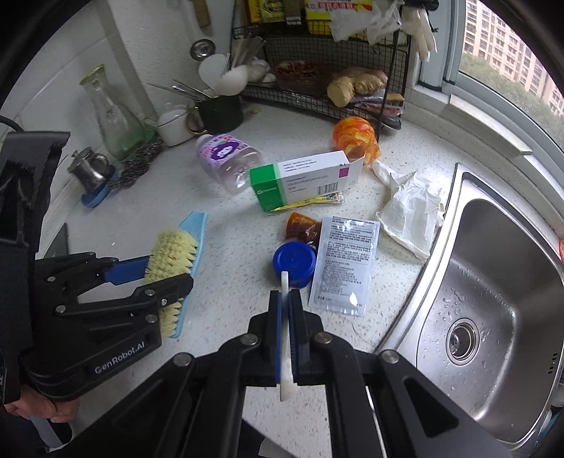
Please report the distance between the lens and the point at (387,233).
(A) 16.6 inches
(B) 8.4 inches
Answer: (B) 8.4 inches
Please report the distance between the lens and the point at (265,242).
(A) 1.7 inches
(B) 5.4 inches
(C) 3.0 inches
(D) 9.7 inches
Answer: (D) 9.7 inches
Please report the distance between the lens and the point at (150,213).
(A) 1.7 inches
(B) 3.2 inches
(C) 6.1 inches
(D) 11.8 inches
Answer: (D) 11.8 inches
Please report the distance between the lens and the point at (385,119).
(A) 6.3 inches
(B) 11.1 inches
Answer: (B) 11.1 inches
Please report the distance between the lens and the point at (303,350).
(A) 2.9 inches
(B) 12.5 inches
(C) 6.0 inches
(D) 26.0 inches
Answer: (A) 2.9 inches
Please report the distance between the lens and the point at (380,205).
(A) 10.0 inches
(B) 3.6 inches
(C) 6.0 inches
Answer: (A) 10.0 inches
